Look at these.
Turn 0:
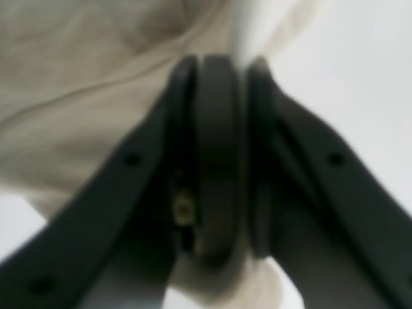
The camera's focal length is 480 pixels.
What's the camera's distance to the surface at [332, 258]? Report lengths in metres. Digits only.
0.074
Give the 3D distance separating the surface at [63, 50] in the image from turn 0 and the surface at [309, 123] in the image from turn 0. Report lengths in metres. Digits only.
0.133
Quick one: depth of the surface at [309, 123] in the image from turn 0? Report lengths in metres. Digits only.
0.092
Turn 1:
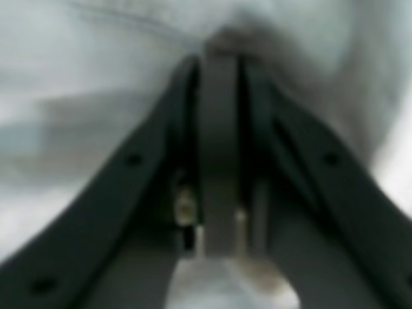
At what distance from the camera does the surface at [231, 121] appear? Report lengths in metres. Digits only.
0.094
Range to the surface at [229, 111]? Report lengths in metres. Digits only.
0.095
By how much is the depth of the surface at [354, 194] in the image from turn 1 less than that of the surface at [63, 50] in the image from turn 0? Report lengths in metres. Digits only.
0.119
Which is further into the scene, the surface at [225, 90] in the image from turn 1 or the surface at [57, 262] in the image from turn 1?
surface at [225, 90] in the image from turn 1
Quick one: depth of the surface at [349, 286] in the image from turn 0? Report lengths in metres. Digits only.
0.068
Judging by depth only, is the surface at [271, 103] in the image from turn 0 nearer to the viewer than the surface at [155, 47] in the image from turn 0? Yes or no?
yes
